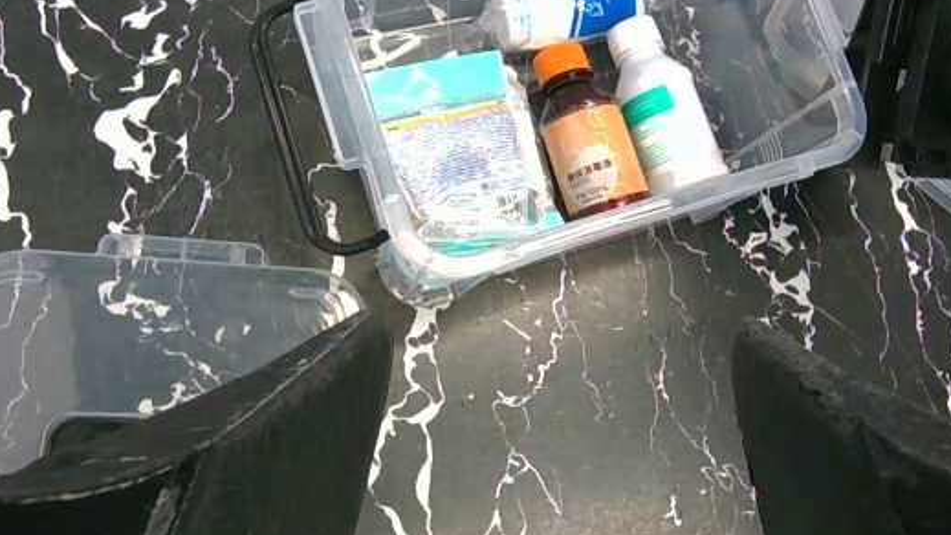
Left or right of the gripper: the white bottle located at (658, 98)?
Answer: Right.
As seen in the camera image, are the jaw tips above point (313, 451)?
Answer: Yes.
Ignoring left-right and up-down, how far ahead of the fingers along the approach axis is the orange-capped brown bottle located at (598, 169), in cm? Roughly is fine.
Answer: 18 cm.
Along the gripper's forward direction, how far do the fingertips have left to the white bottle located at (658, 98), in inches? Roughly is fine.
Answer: 9 in.
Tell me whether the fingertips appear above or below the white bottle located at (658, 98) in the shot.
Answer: Below.
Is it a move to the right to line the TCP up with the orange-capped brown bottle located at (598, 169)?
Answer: Yes.
